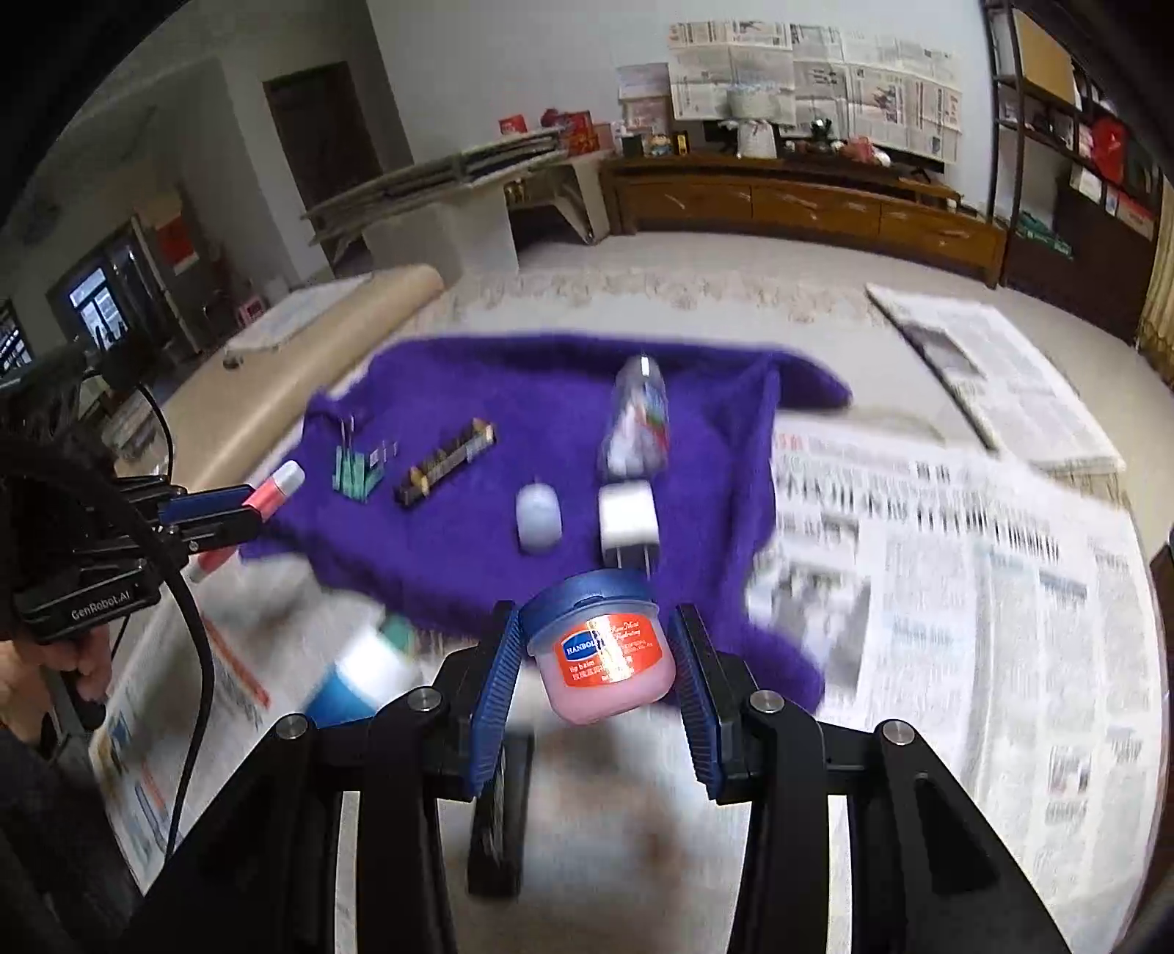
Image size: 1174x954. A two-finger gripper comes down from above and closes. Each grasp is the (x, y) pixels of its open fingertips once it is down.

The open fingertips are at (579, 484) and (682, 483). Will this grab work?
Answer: No

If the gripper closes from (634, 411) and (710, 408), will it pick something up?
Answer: No

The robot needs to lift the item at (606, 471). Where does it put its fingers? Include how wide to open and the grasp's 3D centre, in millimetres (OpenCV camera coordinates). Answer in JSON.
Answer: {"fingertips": [[593, 425], [685, 423]], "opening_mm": 57, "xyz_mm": [26, -47, 275]}

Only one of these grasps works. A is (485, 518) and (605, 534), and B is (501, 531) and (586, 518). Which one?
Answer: B

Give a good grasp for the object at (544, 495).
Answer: [[503, 530], [583, 520]]

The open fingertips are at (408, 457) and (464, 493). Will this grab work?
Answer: Yes

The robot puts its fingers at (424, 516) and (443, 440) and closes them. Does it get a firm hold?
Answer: No

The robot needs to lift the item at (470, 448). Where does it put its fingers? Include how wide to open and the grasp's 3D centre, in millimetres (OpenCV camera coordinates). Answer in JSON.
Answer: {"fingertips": [[423, 453], [470, 481]], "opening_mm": 57, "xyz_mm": [-101, -23, 291]}

